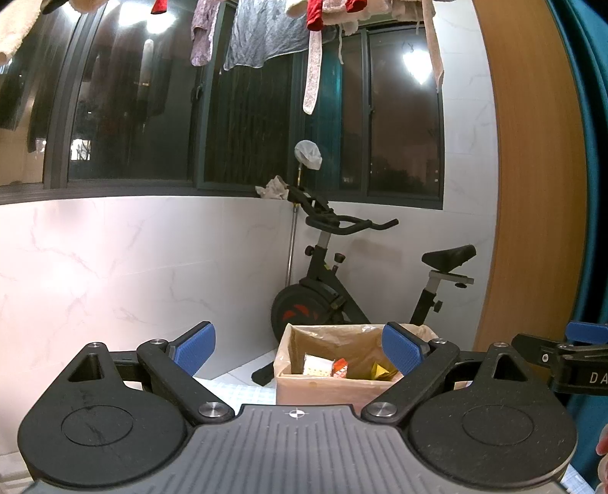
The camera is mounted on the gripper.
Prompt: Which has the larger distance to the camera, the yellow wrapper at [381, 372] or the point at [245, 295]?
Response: Probably the point at [245, 295].

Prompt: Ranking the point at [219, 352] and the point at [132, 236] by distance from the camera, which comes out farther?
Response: It's the point at [219, 352].

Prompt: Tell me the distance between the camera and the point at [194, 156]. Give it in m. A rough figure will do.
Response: I'd say 1.4 m.

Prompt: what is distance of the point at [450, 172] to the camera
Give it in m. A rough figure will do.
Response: 1.3 m from the camera.

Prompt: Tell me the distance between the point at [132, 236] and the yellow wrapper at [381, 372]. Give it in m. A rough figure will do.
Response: approx 1.1 m

